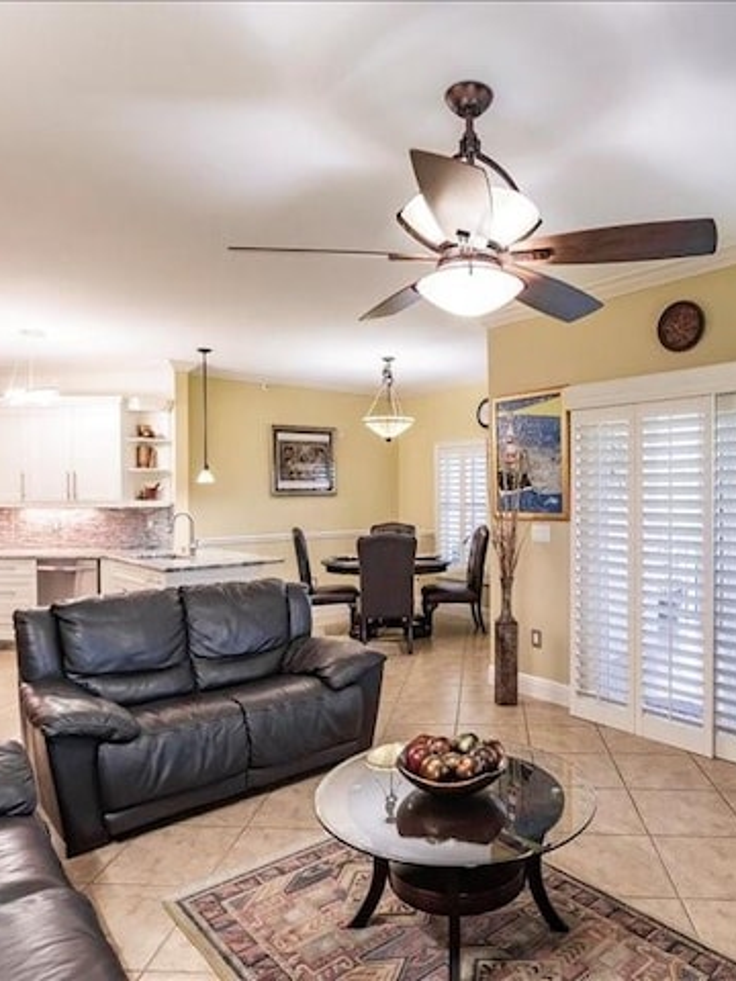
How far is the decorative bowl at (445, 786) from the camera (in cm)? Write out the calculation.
Opposite edges: (397, 772), (506, 765)
Physical size ≈ 33.9 cm
Size in the image = √((506 − 397)² + (772 − 765)²) = 109 px
Focal length ≈ 670 px
Distance = focal length × physical size / size in the image = 670 × 33.9 / 109 = 208.4 cm
